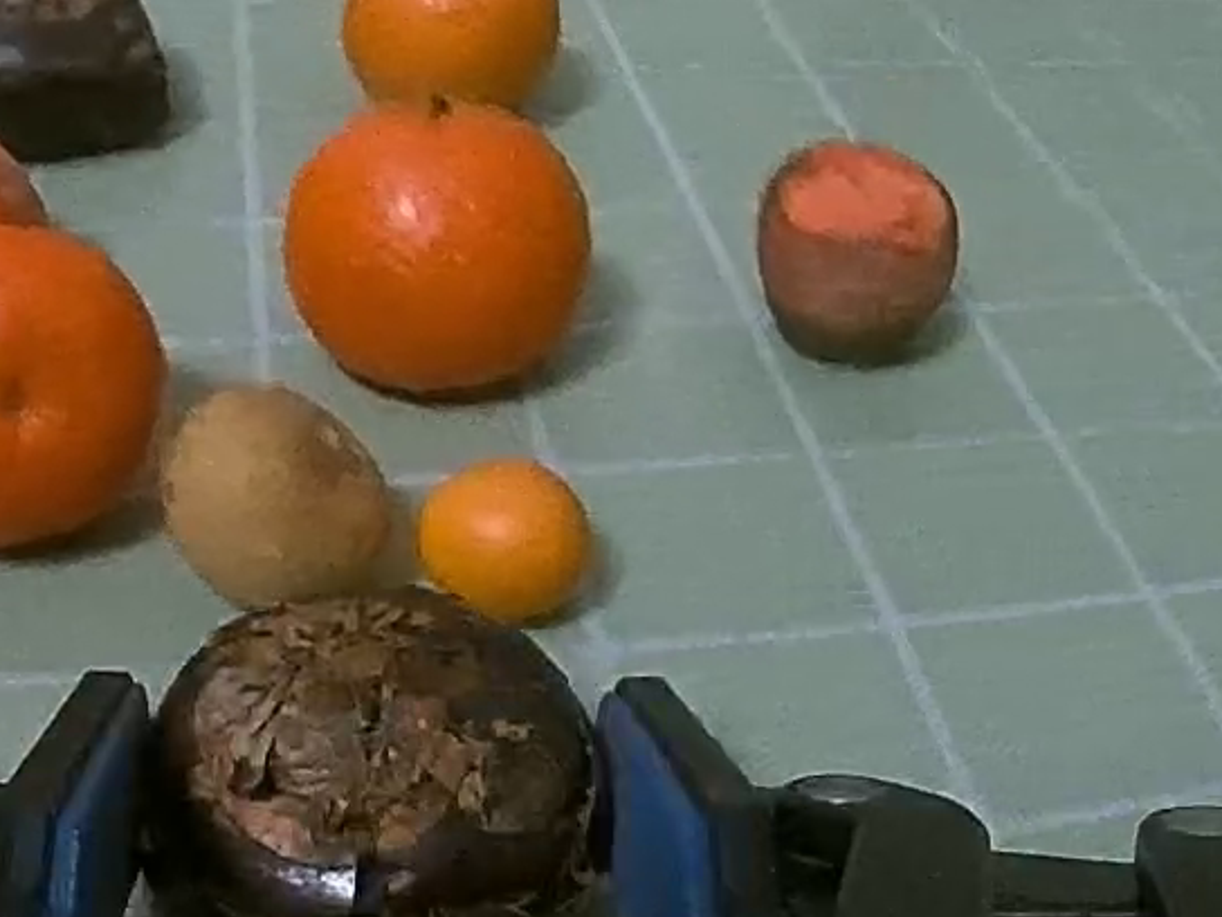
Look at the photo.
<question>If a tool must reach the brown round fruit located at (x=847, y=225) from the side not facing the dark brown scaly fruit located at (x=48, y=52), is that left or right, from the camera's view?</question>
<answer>right</answer>
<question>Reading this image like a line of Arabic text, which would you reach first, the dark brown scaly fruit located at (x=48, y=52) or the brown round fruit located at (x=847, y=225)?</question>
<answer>the brown round fruit</answer>
